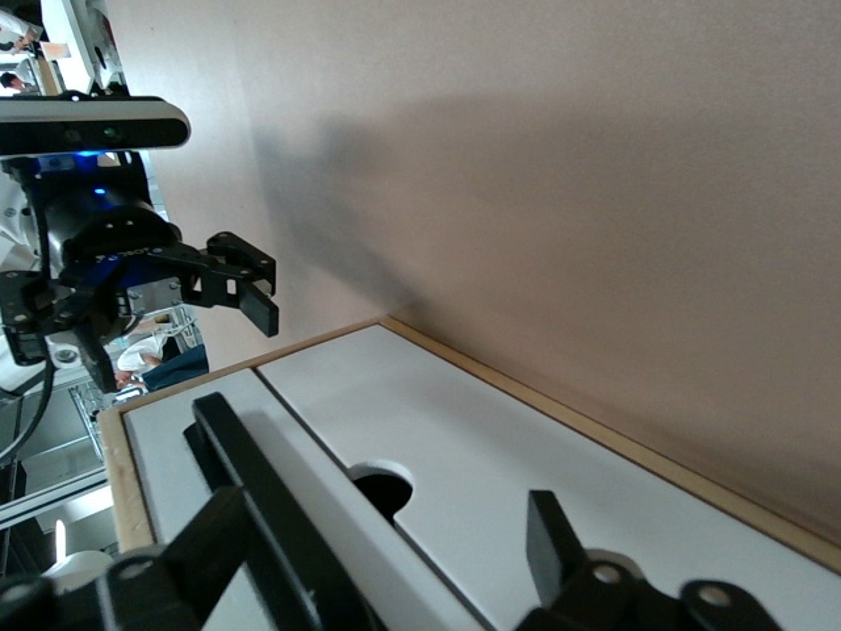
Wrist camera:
Determine the lateral and vertical displacement of the end effector required to align it with the handle at [270, 506] in the gripper's frame. Use millimetres. Answer in a sentence. Answer: Centering the claw on the handle at [270, 506] means moving it 41 mm left and 4 mm down.
How much more must the gripper move forward for its fingers to be level with the handle at [270, 506]? Use millimetres. Answer in a sentence. Answer: The forward distance from the fingertips along the gripper's pointing direction to the handle at [270, 506] is 6 mm.
